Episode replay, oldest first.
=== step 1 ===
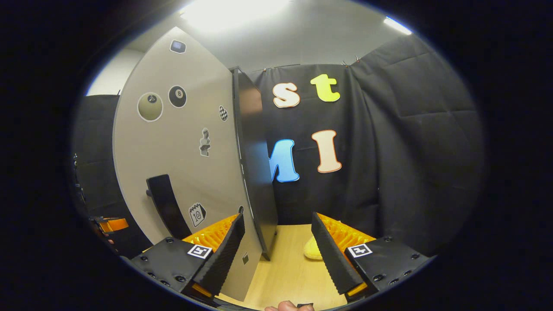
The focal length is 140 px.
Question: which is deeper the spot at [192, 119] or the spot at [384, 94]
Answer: the spot at [384, 94]

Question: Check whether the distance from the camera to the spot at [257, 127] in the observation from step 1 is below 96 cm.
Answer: yes

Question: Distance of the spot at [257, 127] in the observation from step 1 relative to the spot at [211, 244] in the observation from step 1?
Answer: 51.6 cm

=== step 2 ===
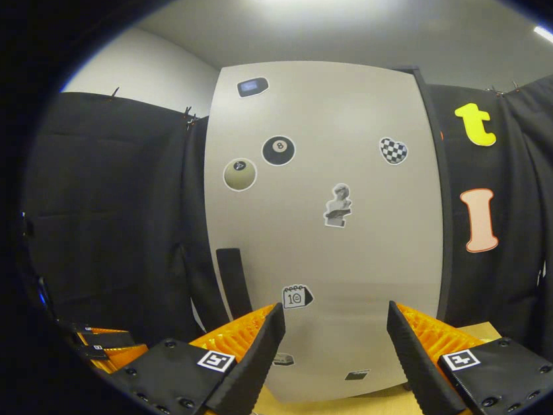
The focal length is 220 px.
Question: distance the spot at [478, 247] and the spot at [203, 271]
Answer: 120.7 cm

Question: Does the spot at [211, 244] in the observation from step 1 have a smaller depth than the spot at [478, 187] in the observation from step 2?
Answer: yes

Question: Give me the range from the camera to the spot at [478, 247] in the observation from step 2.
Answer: 54.5 cm

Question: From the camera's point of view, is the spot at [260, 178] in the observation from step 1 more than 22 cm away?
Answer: yes

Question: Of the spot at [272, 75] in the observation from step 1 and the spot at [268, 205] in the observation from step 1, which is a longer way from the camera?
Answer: the spot at [272, 75] in the observation from step 1

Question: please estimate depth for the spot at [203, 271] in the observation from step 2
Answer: 89.6 cm

